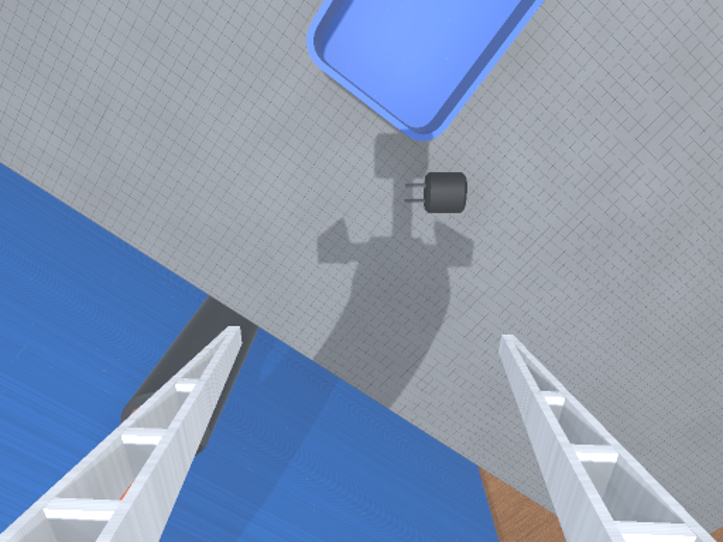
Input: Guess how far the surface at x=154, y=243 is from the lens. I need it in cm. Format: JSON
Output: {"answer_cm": 39}
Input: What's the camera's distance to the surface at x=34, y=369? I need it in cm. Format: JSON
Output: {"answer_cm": 47}
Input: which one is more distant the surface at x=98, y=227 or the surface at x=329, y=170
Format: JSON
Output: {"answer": "surface at x=98, y=227"}
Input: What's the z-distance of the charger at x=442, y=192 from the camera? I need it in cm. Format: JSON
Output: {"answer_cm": 34}
